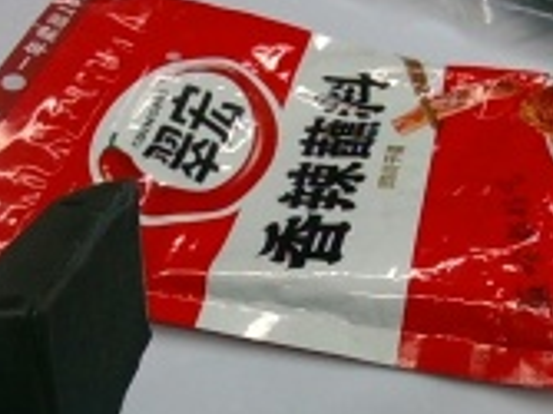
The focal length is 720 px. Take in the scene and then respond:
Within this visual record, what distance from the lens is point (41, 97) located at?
26.5 cm

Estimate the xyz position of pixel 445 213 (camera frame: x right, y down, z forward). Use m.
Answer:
(0.053, 0.002, 0.223)

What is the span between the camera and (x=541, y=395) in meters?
0.192

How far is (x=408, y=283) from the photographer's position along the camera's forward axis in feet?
0.667

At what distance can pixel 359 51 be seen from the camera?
0.989ft

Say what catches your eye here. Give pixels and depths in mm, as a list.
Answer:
- red seasoning packet [276,180]: 248 mm

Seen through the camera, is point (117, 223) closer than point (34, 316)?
No

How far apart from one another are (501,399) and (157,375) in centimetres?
9.6

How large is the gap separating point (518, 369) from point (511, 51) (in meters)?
0.172

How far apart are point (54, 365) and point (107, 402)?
0.018 metres

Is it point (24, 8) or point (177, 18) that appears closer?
point (177, 18)

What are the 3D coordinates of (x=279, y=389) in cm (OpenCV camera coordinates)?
(0.1, 5.0, 19.6)

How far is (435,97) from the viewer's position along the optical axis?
275 millimetres

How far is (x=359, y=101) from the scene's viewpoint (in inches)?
11.06

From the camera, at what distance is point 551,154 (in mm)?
237

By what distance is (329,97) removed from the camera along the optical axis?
0.927ft

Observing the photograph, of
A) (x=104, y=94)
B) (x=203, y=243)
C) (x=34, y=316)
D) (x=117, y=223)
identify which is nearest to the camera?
(x=34, y=316)

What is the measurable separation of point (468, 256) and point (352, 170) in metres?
0.056
